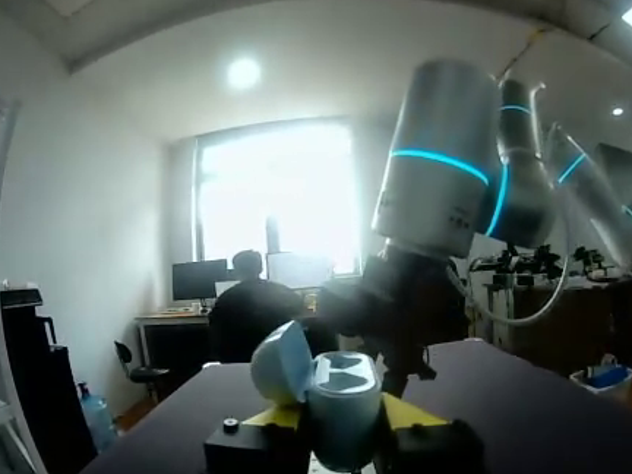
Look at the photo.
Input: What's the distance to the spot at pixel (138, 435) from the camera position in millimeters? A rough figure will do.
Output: It's about 314 millimetres away.
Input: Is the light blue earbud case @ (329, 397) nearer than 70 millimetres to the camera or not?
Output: No
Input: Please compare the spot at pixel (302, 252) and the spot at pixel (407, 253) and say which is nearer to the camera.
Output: Looks like the spot at pixel (407, 253).
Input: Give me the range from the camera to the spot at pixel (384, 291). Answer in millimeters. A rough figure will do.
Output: 255 millimetres, roughly.
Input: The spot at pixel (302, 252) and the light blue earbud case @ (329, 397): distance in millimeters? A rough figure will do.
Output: Roughly 2434 millimetres.
